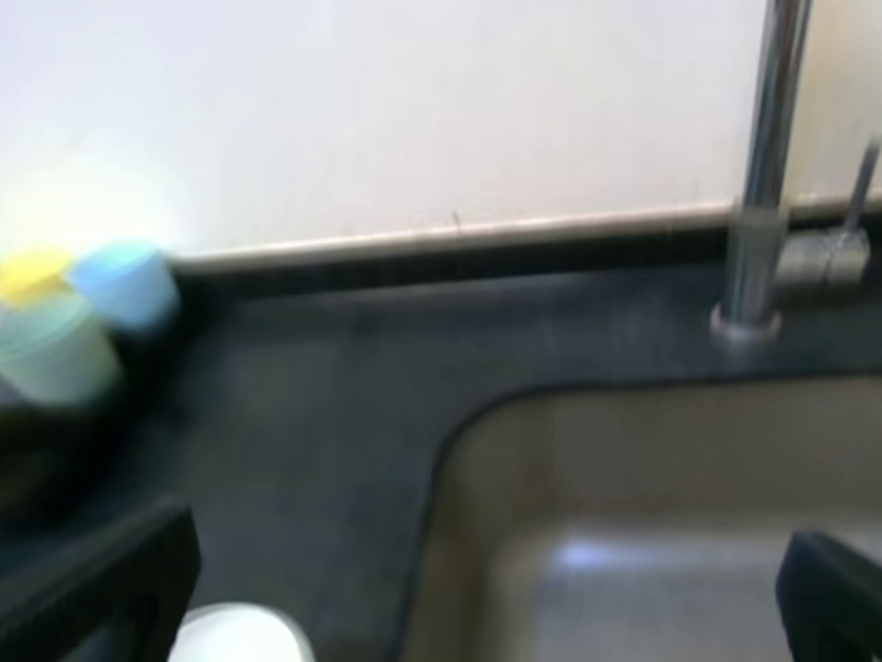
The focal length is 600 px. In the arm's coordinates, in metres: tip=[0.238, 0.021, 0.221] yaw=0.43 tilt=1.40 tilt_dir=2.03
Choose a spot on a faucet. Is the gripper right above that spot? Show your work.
Faucet: at (767, 166)
Where the gripper would land: below the image
Gap right in the image ≈ 0.160 m
Gap up in the image ≈ 0.323 m
Image right, in the arm's axes = (cos(yaw), sin(yaw)) = (cos(0.43), sin(0.43)) = (0.909, 0.417)
Image up, in the arm's axes = (-sin(yaw), cos(yaw)) = (-0.417, 0.909)
Move = gap right × image right + gap up × image up = 0.160 × (0.909, 0.417) + 0.323 × (-0.417, 0.909) = (0.011, 0.360) m
New position = tip + move = (0.238, 0.021) + (0.011, 0.360) = (0.249, 0.381) m
Distance to move = √(0.011² + 0.360²) = 0.360 m
Lined up (within 0.02 m)? 0.360 ≥ 0.02, so no
